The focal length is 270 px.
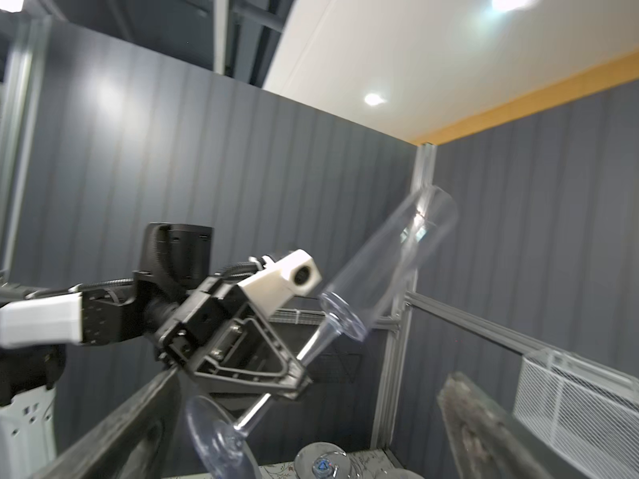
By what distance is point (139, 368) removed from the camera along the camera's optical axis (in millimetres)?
649

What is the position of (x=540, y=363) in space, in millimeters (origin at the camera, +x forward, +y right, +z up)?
(505, 402, -210)

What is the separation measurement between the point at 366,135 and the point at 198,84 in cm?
48.8

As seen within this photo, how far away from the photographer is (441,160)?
0.867 m

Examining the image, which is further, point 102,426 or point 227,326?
point 227,326

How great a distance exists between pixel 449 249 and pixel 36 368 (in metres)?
0.897

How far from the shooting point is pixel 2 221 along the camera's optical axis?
0.523 meters

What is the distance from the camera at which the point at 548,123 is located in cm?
59.7

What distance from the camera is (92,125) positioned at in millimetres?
578

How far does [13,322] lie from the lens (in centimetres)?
32.0

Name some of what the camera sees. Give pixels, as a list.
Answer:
- glass (391, 266)

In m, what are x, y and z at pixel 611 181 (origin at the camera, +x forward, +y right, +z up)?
(0.493, 0.521, 0.097)

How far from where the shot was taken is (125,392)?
2.103 feet

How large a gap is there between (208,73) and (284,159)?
27.0 centimetres

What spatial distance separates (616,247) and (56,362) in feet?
3.020

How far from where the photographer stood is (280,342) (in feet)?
0.657

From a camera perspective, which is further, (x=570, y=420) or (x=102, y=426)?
(x=570, y=420)

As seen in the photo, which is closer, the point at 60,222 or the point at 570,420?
the point at 570,420
